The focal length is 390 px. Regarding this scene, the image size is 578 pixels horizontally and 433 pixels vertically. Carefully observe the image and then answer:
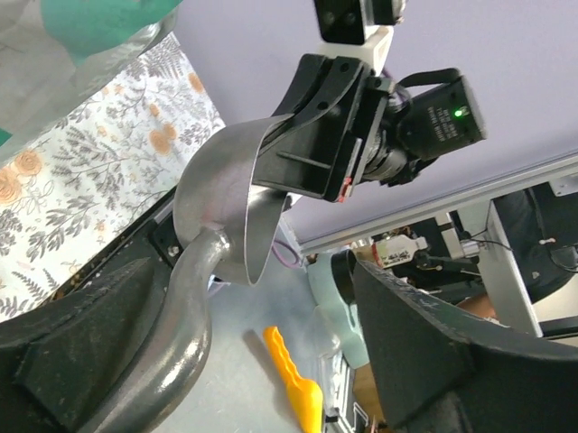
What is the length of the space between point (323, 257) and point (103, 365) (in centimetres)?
83.3

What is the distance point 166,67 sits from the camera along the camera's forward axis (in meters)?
0.657

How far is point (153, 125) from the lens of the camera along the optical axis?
570 mm

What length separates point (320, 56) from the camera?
287 millimetres

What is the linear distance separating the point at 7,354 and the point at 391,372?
0.317 ft

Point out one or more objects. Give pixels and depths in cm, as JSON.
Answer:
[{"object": "metal scoop", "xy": [220, 203], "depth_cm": 15.8}]

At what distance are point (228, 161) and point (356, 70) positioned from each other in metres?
0.149

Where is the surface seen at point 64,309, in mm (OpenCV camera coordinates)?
(-55, 23, 89)

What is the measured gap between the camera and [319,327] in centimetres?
86.1

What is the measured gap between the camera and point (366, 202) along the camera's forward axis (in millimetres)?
848

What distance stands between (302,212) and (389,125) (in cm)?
55.3

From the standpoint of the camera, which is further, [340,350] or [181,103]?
[340,350]

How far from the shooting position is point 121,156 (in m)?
0.485

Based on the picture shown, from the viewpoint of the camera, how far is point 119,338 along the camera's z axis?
4.46 inches

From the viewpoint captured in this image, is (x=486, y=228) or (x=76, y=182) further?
(x=486, y=228)

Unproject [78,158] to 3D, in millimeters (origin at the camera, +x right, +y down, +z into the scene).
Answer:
(-240, -66, 422)

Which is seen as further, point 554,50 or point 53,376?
point 554,50

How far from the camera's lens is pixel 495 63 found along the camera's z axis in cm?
68.6
